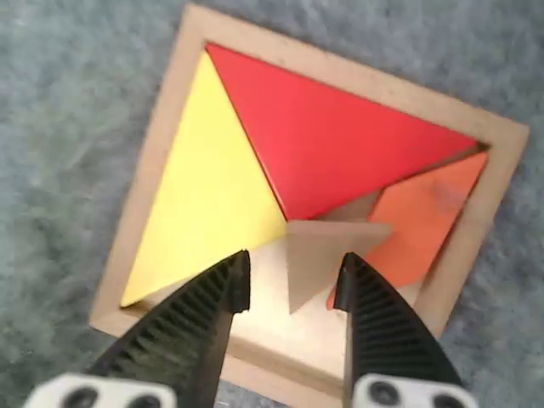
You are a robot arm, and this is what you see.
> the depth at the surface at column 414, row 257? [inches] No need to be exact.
5
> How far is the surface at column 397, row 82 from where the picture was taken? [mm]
131
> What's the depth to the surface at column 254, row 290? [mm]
151
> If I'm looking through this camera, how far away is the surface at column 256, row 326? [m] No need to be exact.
0.15
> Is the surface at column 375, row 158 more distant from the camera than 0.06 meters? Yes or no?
yes
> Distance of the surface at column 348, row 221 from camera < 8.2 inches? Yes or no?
yes
